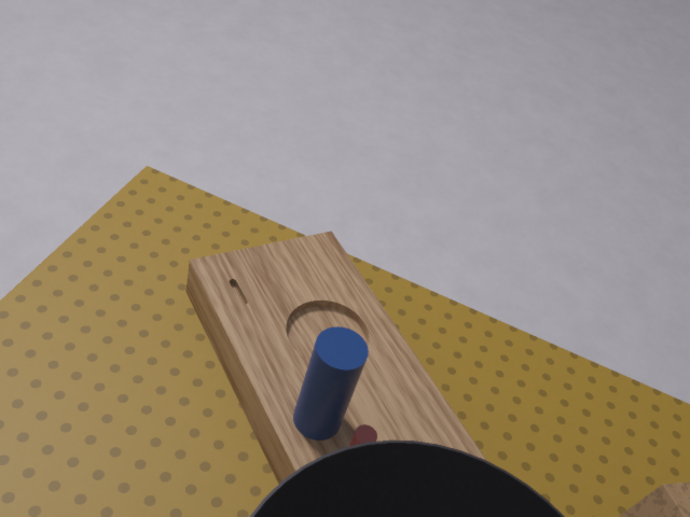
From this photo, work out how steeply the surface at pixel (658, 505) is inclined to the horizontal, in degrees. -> roughly 72°
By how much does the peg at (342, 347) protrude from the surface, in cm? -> roughly 7 centimeters
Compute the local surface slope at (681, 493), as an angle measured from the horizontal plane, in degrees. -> roughly 18°
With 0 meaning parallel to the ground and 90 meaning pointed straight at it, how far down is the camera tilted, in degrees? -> roughly 43°
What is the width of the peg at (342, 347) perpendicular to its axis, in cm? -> roughly 3 centimeters
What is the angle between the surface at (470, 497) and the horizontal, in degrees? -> roughly 88°
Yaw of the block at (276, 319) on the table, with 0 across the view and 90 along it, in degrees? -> roughly 62°
